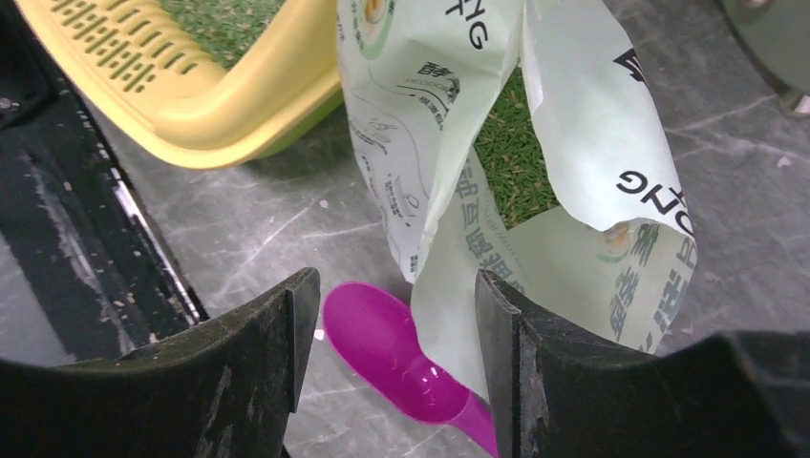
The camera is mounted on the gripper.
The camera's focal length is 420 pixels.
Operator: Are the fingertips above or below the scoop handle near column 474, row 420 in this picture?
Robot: In the picture, the fingertips are above the scoop handle near column 474, row 420.
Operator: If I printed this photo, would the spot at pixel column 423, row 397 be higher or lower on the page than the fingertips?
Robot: The spot at pixel column 423, row 397 is lower in the photo.
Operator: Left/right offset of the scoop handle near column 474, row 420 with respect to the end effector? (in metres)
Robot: To be in line with the scoop handle near column 474, row 420, the fingertips should slide 0.048 m to the right.
